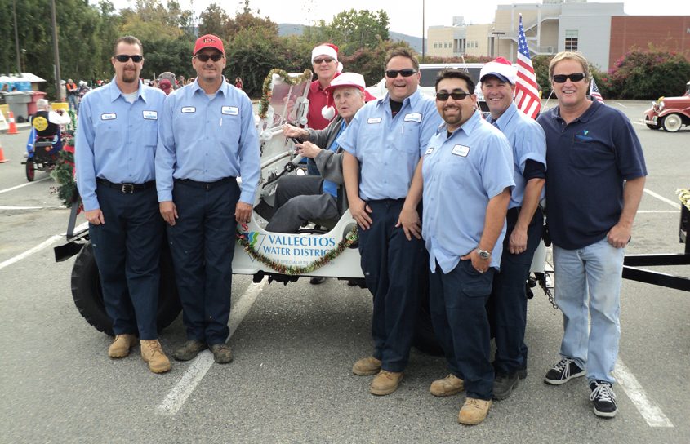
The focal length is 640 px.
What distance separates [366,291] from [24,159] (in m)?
12.9

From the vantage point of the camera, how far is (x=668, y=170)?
41.6 feet

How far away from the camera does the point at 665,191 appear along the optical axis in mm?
10609

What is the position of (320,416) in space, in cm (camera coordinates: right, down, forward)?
(-14, 112, 372)

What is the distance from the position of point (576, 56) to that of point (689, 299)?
2.99 meters

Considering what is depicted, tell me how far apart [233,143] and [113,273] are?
4.07 feet

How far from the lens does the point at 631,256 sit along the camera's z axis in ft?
15.8

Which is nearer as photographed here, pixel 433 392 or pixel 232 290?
pixel 433 392

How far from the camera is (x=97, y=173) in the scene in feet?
14.2

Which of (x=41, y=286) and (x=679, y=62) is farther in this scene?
(x=679, y=62)

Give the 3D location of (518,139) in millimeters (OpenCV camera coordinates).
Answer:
(1005, -474, 3719)

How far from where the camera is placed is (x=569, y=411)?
374 centimetres

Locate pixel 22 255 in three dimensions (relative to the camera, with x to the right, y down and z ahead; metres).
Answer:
(-3.70, 0.38, 7.38)

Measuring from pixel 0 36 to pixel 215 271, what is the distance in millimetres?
41531

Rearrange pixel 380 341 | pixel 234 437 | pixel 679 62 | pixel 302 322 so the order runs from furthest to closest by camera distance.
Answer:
pixel 679 62 > pixel 302 322 > pixel 380 341 > pixel 234 437

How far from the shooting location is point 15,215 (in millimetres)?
9648

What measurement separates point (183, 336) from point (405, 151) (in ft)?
7.65

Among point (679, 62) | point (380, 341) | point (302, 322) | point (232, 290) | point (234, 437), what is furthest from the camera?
point (679, 62)

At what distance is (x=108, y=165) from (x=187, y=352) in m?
1.40

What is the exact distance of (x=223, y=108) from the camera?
436 centimetres

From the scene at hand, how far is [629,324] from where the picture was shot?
5098 mm

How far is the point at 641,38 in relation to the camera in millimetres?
70688

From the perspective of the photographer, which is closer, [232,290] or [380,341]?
[380,341]
